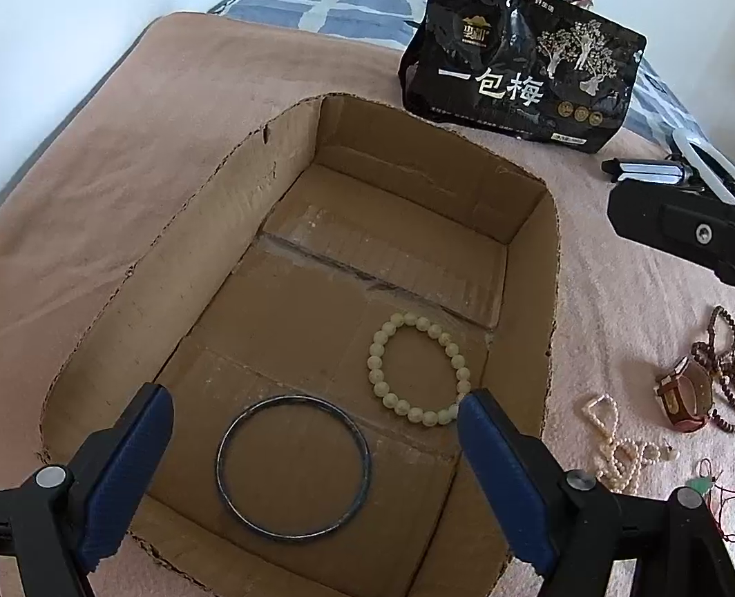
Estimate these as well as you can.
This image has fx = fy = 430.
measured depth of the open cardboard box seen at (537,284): 221 mm
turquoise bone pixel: not found
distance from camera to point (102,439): 76 mm
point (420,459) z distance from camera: 198 mm
